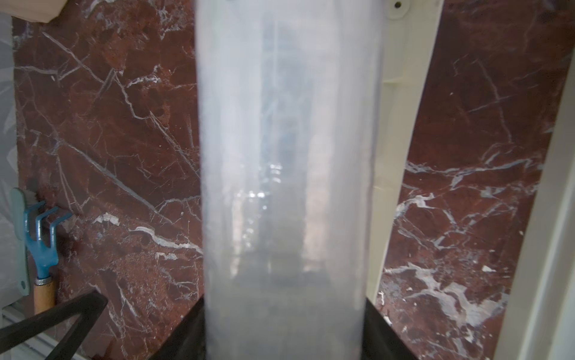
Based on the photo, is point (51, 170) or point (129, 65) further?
point (51, 170)

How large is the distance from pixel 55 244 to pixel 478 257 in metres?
0.52

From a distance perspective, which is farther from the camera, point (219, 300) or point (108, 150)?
point (108, 150)

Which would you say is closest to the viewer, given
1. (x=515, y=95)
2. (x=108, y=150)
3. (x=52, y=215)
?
(x=515, y=95)

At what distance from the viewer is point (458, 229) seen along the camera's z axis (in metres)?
0.17

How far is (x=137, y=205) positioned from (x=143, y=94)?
0.13m

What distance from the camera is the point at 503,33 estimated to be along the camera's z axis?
0.502ft

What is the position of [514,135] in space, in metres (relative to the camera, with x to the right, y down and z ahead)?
(0.182, -0.032, 0.157)

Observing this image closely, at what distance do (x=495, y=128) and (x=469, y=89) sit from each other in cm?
3.5

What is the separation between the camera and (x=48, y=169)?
1.040 feet

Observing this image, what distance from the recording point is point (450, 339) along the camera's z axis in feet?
0.59

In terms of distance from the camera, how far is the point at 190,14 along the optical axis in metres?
0.23

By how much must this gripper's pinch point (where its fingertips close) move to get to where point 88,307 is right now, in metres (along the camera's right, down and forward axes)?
(-0.142, 0.036, 0.053)

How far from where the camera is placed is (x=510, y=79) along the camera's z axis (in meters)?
0.15

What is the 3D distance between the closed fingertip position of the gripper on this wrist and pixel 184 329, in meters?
0.04

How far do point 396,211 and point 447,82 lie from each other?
0.351ft

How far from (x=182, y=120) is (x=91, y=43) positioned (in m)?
0.17

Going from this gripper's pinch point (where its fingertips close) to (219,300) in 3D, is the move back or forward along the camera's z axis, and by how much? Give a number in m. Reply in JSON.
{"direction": "back", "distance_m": 0.037}

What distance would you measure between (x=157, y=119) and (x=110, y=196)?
0.13 m

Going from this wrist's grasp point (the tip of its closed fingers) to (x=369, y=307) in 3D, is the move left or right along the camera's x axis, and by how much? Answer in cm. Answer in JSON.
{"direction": "right", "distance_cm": 3.4}

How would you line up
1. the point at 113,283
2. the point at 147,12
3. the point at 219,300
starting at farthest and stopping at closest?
the point at 113,283
the point at 147,12
the point at 219,300

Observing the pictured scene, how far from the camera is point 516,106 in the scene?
155 mm

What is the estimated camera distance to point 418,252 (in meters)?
0.18

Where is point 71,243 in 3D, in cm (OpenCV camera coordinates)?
(-33.1, 9.2, 31.8)

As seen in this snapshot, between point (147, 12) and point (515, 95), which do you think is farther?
point (147, 12)

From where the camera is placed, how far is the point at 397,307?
191 mm

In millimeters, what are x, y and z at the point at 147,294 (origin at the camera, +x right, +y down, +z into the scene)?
(-186, 148, 281)
